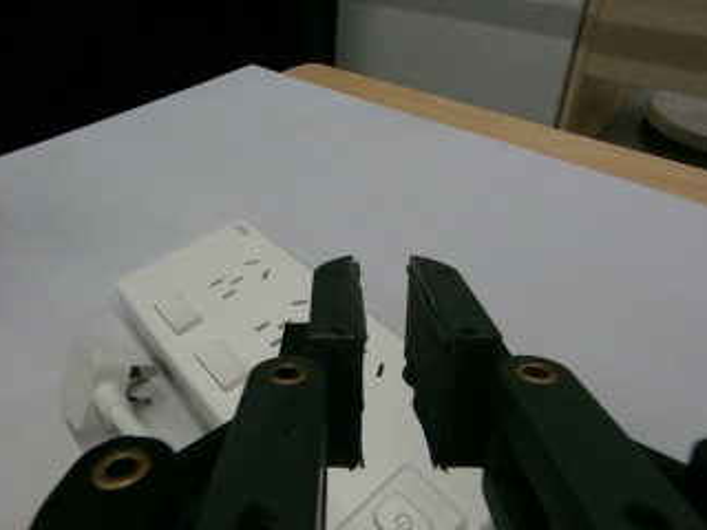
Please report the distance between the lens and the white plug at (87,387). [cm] Approximately 19.8 centimetres.
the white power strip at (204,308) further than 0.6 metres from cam no
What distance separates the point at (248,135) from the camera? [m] Around 0.442 metres.
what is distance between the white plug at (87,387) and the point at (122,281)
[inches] Best guess: 3.0 inches.
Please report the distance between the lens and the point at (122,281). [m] The depth is 0.259 metres.
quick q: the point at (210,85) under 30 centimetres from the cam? no
